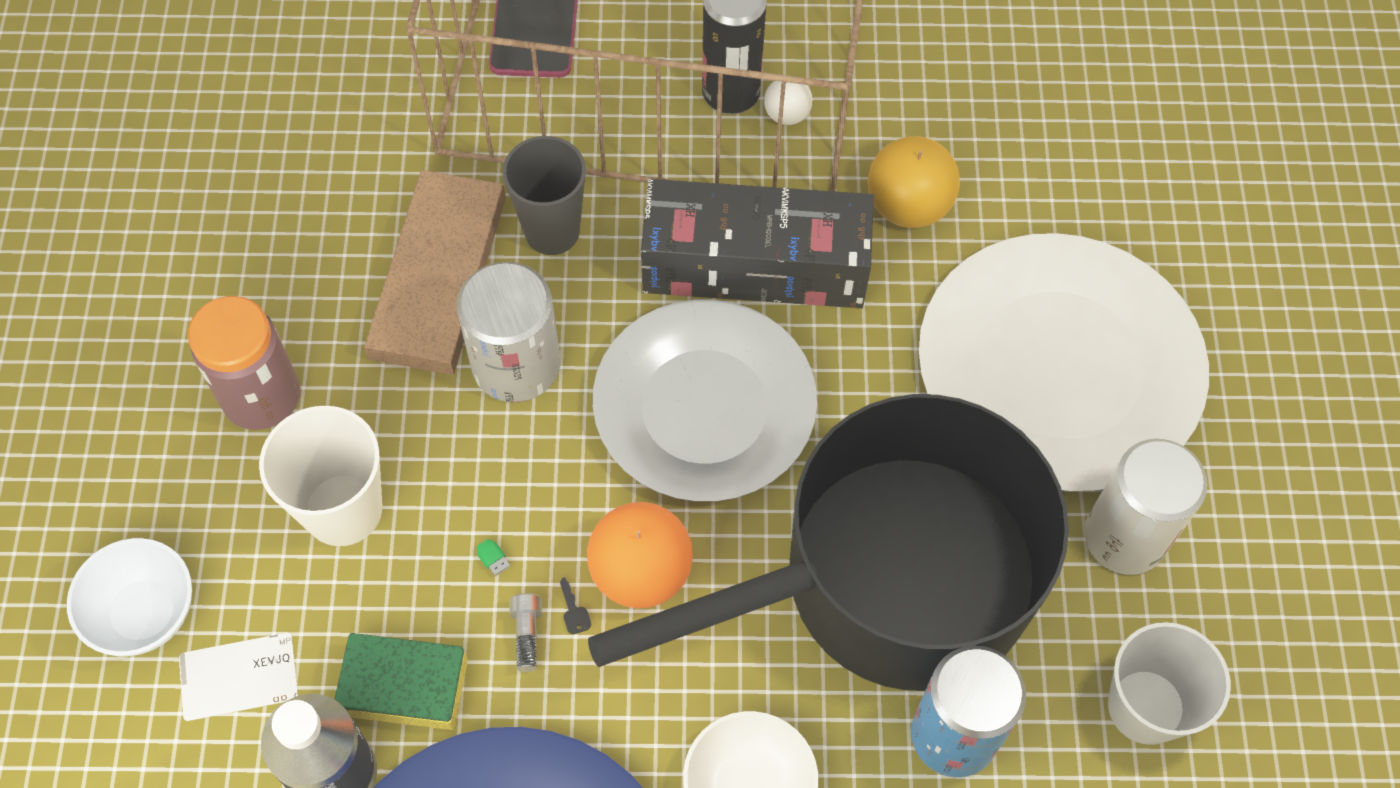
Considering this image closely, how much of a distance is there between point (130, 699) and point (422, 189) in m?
0.484

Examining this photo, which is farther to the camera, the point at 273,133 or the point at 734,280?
the point at 273,133

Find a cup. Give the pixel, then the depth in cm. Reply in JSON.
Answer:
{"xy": [544, 182], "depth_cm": 144.8}

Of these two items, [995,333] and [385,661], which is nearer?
[385,661]

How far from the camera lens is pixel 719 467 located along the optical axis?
53.91 inches

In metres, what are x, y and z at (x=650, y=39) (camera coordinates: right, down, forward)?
(-0.046, -0.327, 1.564)

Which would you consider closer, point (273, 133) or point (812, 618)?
point (812, 618)

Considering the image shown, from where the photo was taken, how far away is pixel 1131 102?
1.538 meters

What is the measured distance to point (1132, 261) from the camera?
144.8 cm

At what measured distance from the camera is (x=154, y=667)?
51.14 inches

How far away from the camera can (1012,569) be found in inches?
52.60

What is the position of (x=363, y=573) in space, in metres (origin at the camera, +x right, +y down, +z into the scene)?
(-0.265, 0.141, 1.334)

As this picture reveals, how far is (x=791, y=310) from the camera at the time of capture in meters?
1.441

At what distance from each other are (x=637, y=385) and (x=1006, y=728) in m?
0.426

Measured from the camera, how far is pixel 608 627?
4.319ft

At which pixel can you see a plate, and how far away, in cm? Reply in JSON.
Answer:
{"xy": [704, 400], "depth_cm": 139.8}

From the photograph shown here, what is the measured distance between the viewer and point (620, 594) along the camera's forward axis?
1.276 m

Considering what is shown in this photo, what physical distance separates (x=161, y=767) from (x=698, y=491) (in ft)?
1.496

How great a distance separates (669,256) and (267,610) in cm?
42.5
